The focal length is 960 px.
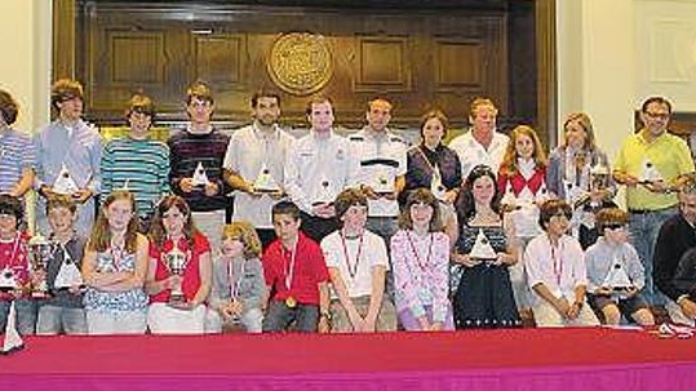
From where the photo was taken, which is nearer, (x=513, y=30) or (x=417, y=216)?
(x=417, y=216)

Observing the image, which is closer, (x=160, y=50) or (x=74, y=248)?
(x=74, y=248)

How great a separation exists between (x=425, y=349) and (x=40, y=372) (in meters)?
1.60

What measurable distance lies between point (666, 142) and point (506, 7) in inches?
148

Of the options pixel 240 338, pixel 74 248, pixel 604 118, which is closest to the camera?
pixel 240 338

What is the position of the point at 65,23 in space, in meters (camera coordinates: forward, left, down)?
(8.93, 2.66, -1.62)

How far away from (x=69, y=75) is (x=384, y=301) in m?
4.35

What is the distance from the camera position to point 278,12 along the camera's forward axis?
33.8 ft

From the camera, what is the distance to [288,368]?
3.68 meters

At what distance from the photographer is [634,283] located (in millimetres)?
6299

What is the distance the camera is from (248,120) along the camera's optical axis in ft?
33.2

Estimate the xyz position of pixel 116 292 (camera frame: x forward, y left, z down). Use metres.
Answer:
(5.37, 1.30, 0.55)

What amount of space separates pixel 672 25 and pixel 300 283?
248 inches

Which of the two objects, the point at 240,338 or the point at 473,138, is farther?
the point at 473,138

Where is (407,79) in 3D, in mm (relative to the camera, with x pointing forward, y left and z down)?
(10491, -641, -1260)

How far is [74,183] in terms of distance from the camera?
238 inches

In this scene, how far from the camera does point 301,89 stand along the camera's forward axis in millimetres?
10272

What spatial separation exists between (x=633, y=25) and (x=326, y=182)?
4.99 metres

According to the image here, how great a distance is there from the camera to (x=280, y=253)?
5901 millimetres

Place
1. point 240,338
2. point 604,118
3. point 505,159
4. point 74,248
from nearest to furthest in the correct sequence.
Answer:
point 240,338
point 74,248
point 505,159
point 604,118

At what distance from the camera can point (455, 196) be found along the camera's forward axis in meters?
6.71

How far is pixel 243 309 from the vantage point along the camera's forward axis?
5772 millimetres

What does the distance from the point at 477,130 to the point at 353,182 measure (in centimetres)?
113
